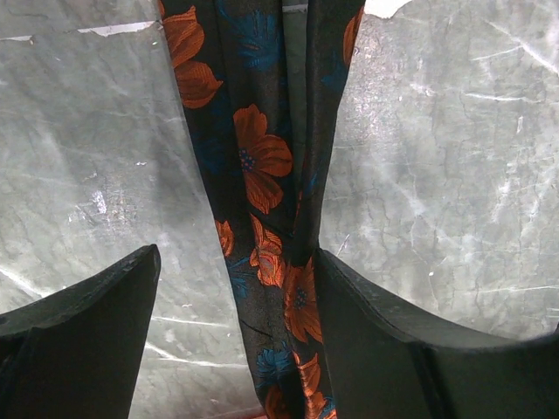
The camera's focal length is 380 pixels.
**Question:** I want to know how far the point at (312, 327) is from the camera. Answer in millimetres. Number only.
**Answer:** 163

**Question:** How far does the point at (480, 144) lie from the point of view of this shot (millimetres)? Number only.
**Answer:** 163

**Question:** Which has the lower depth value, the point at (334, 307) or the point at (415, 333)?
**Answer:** point at (415, 333)

